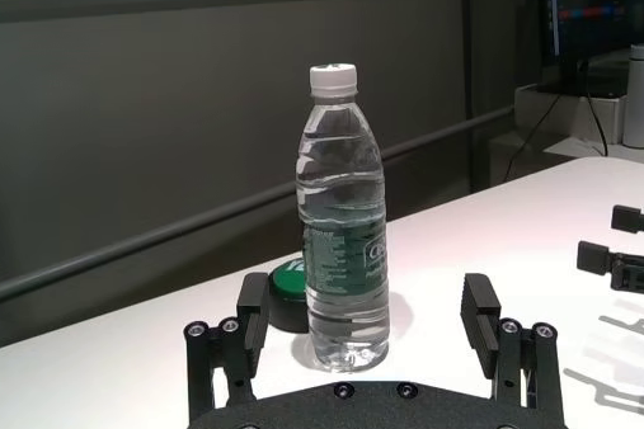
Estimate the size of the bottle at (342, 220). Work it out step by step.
Real span ≈ 22.3 cm
Endpoints: (331, 65), (354, 369)
Apparent span = √((354 - 331)² + (369 - 65)²) = 305 px
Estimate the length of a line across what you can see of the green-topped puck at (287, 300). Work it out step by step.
Real span ≈ 6.3 cm
Endpoints: (285, 262), (289, 332)
Apparent span = √((289 - 285)² + (332 - 262)²) = 70 px
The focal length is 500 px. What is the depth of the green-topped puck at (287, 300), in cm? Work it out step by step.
Depth = focal length × real span / apparent span = 500 × 6.3 / 70 = 45.0 cm
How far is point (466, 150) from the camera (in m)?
1.474
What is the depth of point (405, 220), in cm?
63.2
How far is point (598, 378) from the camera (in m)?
0.346
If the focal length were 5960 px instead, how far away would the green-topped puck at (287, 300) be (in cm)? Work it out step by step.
Depth = focal length × real span / apparent span = 5960 × 6.3 / 70 = 536.4 cm
